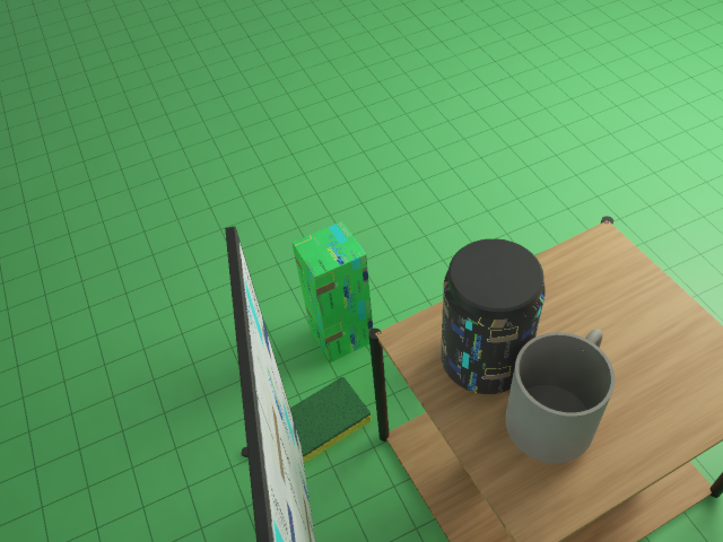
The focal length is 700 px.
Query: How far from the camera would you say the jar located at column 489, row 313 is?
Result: 0.577 m
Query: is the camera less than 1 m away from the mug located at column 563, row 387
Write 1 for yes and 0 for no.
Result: 1
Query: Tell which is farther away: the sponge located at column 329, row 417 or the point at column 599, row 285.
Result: The sponge located at column 329, row 417
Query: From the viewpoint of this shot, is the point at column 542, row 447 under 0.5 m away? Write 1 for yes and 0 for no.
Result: 0
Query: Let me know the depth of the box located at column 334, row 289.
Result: 0.879 m
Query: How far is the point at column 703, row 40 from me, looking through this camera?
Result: 1.419 m
